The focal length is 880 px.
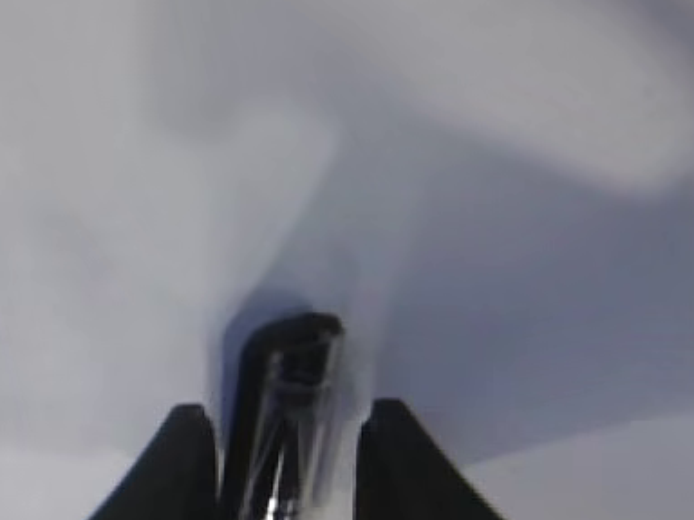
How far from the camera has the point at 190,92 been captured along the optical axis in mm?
113

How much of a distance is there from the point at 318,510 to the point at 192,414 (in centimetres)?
3.2

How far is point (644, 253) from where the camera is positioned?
0.376 feet

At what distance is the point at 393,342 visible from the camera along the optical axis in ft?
0.401

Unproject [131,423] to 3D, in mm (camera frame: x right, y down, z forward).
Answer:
(-32, 24, 131)

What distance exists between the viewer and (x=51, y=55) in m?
0.113

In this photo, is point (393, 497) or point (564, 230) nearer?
point (393, 497)

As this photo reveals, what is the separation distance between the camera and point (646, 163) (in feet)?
0.363

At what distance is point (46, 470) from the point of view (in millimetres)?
136

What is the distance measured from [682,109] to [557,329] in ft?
0.103

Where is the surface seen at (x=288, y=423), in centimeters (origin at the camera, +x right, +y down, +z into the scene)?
(-0.8, 2.2, 12.0)

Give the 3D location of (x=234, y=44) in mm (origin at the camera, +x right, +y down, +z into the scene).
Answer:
(-14, -27, 110)

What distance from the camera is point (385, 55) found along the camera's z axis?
10.9 cm

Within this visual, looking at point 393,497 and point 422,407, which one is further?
point 422,407

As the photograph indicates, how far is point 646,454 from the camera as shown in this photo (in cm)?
12.4

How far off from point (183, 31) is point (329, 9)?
19 mm

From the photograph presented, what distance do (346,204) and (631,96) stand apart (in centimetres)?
3.7

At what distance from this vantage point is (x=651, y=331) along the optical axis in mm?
118

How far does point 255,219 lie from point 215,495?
0.118 ft

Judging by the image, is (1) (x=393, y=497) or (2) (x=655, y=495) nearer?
(1) (x=393, y=497)
